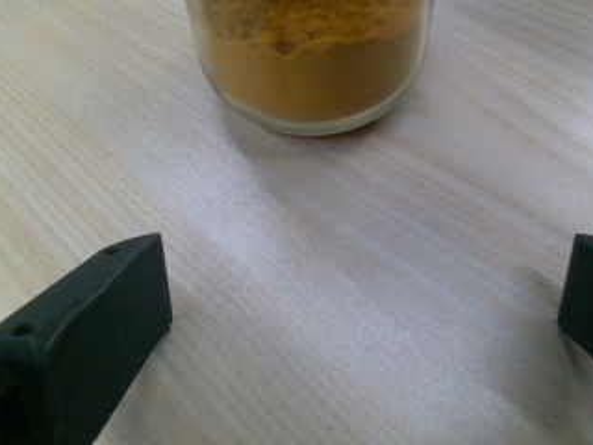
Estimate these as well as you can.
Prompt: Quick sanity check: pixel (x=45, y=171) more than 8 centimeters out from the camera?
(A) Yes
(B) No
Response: A

